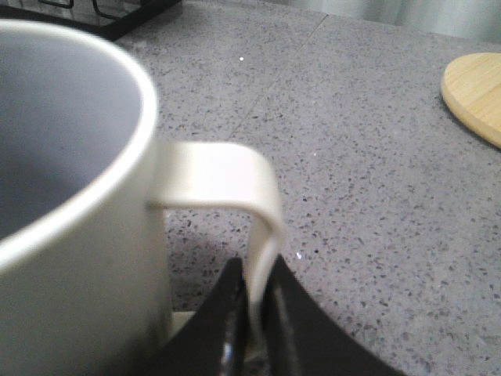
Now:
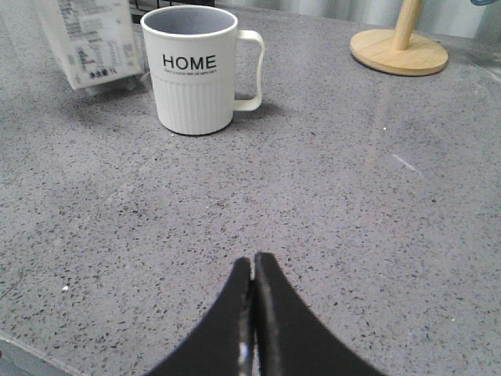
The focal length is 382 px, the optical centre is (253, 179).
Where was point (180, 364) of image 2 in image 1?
on the gripper
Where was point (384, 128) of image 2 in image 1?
out of view
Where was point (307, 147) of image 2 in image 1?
out of view
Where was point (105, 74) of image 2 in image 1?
out of view
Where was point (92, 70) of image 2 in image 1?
out of view
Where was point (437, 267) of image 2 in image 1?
out of view
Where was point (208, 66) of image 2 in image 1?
out of view
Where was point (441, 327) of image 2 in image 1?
out of view
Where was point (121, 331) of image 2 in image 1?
out of view
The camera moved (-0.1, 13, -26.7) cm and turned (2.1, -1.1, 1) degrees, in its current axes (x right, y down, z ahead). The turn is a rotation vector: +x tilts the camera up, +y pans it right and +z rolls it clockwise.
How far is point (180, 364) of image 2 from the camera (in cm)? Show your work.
Match in image 1: it moves with the camera, so can't triangulate
Depth by eye ≈ 6.5 cm
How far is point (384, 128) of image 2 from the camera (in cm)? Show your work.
Match in image 1: out of view, so can't triangulate
Depth by eye ≈ 37.9 cm
